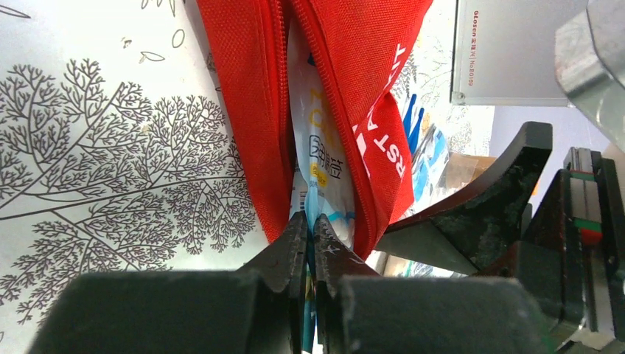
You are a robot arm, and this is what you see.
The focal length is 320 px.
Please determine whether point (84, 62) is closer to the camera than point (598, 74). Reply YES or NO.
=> NO
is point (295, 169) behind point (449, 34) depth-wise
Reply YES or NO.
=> NO
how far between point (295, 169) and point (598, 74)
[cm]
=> Somewhere around 11.0 cm.
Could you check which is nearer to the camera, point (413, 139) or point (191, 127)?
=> Point (191, 127), I think.
